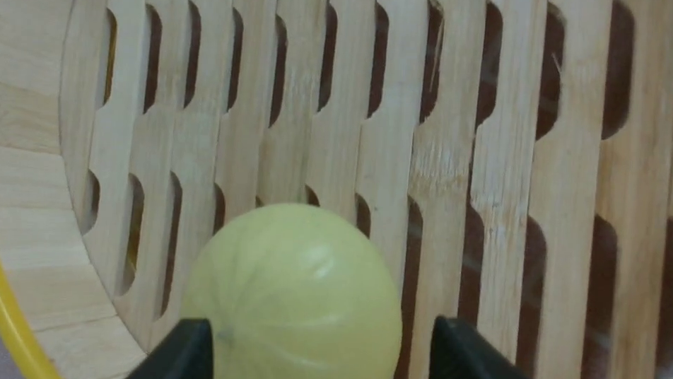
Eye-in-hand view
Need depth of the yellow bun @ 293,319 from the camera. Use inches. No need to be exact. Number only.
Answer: 5
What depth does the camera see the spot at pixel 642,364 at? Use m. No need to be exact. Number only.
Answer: 0.14
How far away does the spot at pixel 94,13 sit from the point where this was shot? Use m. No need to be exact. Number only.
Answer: 0.20
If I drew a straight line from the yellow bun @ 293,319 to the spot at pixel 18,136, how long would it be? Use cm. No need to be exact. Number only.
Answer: 11
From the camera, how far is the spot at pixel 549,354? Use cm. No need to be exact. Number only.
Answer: 15
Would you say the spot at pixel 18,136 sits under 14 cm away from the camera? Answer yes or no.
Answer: no
